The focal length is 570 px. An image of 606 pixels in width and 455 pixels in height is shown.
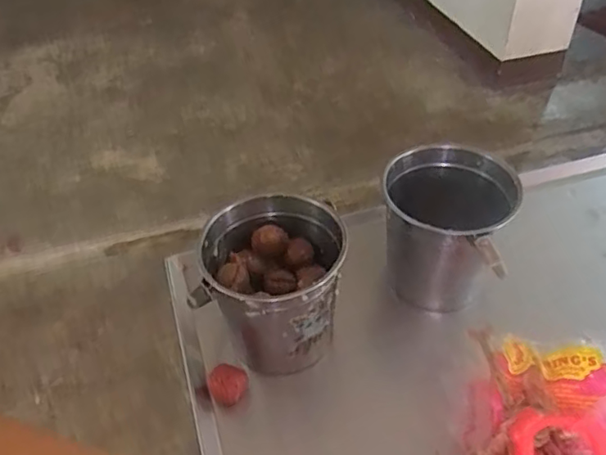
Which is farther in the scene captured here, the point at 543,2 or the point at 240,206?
the point at 543,2

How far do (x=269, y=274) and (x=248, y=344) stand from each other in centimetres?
7.2

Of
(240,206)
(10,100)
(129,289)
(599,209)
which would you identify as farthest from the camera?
(10,100)

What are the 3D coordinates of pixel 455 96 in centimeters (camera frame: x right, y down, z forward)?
(63.4, -54.3, 238.4)

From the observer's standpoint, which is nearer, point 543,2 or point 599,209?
point 599,209

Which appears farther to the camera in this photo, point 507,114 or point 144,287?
point 507,114

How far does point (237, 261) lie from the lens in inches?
21.33

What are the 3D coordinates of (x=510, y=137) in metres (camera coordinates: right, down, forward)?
(0.770, -0.336, 2.128)

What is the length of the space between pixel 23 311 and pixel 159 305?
0.391 m

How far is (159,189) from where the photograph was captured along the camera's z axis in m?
2.064

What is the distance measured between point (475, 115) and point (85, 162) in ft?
4.953

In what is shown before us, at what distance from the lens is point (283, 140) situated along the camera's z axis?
220.4cm

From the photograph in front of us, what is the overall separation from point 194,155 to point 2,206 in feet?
2.310

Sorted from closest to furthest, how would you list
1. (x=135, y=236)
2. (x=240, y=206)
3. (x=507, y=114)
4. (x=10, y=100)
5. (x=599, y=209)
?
(x=240, y=206)
(x=599, y=209)
(x=135, y=236)
(x=507, y=114)
(x=10, y=100)

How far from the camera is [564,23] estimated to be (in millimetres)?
2220

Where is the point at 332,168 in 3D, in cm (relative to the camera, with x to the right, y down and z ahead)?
(10.6, -20.8, 203.9)

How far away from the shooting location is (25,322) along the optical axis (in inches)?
64.94

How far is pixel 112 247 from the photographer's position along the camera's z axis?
183.8 cm

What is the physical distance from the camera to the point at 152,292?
1689mm

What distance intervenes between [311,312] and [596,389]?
0.852ft

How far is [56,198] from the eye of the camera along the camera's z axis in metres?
2.051

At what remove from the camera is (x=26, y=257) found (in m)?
1.778

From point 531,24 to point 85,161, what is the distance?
5.820 feet
